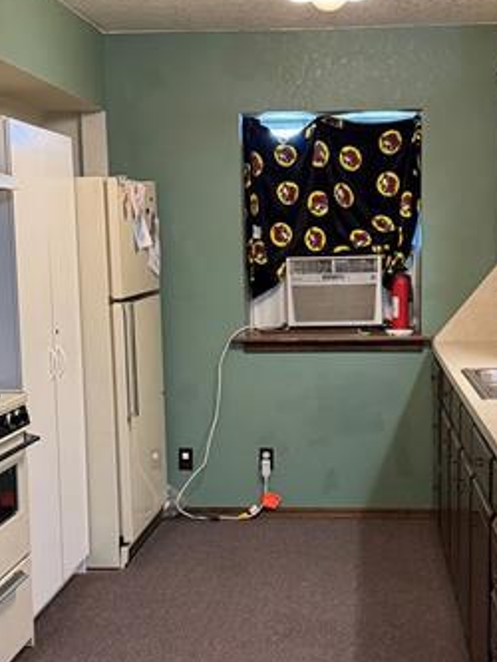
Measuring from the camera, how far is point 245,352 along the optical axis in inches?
207

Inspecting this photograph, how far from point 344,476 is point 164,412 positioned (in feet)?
3.22

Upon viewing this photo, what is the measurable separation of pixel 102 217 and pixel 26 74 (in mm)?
656

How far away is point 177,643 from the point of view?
12.0 ft

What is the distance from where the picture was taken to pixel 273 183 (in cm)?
523

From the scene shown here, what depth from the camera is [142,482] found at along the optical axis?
4737 mm

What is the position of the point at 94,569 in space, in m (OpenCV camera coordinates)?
(-0.68, 1.05, 4.51)

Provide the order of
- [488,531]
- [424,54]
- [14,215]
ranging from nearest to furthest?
[488,531], [14,215], [424,54]

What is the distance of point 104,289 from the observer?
4444 millimetres

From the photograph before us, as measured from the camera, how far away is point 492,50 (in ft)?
16.5

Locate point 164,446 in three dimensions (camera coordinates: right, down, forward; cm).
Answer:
(-43, 59, 521)

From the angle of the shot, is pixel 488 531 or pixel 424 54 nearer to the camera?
pixel 488 531

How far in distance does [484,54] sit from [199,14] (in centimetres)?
140

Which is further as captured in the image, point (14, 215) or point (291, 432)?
point (291, 432)

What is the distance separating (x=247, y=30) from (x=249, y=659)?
10.1 ft

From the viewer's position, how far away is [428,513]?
17.0 ft

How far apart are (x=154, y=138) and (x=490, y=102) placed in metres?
1.68

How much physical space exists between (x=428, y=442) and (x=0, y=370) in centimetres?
235

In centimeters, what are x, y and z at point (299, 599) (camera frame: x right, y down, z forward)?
(20, 108, 405)

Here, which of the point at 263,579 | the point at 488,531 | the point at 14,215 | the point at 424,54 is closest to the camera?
the point at 488,531

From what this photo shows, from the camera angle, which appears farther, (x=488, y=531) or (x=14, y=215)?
(x=14, y=215)

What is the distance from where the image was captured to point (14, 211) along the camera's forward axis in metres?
3.62

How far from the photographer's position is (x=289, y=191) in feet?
17.1
